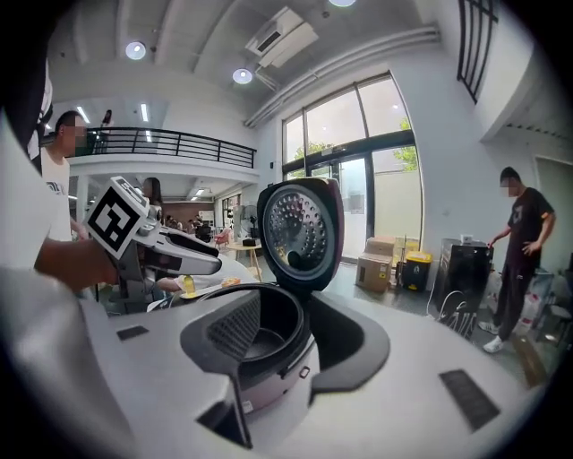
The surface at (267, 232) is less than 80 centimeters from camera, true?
Yes.
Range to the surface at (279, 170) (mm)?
4037 millimeters.
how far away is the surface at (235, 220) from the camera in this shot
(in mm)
4993 millimeters.
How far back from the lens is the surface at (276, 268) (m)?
0.380 meters.
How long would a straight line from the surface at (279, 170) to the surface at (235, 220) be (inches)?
97.5 inches.
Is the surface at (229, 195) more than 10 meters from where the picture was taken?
No.
